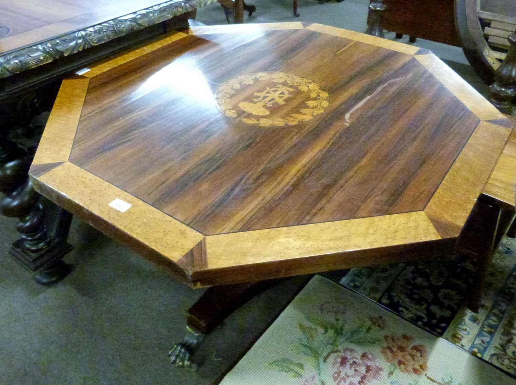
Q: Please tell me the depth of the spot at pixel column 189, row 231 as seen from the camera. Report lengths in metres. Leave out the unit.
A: 0.97
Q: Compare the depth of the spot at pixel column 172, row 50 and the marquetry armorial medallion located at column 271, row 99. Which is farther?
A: spot at pixel column 172, row 50
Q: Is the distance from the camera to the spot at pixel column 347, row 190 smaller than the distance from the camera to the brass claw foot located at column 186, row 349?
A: yes
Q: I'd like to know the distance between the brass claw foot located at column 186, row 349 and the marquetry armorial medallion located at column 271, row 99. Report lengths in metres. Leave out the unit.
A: 0.58
